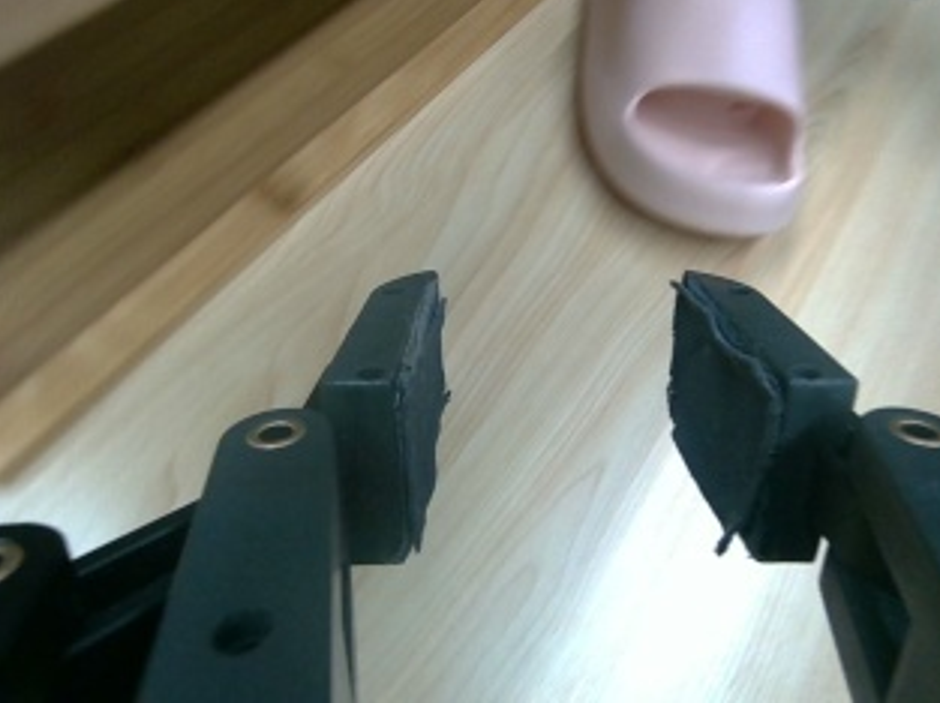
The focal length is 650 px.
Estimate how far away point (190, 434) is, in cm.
24.7
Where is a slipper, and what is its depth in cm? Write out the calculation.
Pixel: (692, 79)
Endpoints: (581, 109), (800, 109)
Span in pixels = 800 - 581 = 219 px
Physical span: about 10.5 cm
Depth = focal length * physical span / span in pixels = 650 * 10.5 / 219 = 31.2 cm
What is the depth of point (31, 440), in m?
0.23
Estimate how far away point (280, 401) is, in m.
0.26
